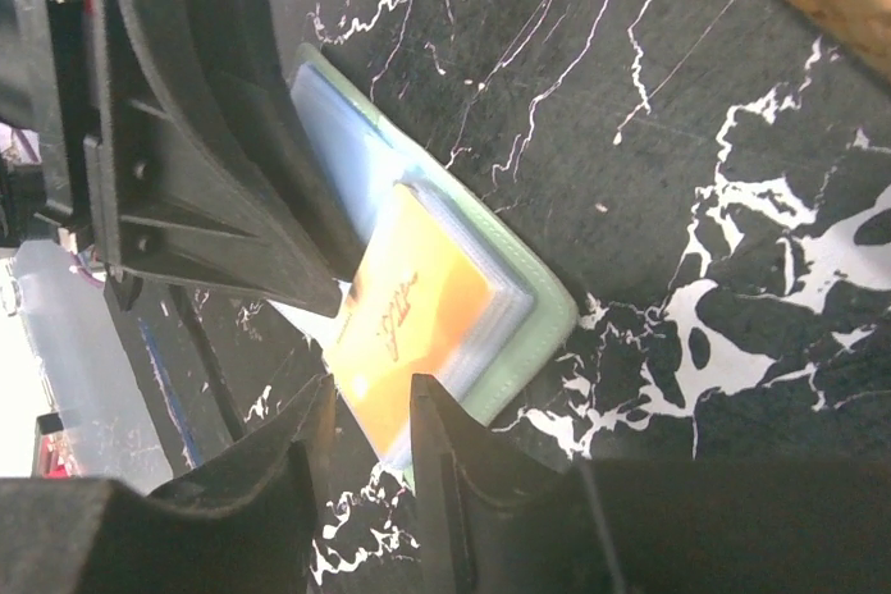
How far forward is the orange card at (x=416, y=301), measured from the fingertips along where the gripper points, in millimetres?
Roughly 39 mm.
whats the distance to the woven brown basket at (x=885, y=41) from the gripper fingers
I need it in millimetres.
I'd put it at 129 mm.
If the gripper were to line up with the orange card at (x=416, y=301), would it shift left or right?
Looks like right.
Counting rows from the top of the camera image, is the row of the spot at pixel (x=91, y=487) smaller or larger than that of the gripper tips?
The row number is larger for the spot at pixel (x=91, y=487).
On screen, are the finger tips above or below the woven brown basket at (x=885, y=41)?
In the picture, the finger tips are below the woven brown basket at (x=885, y=41).
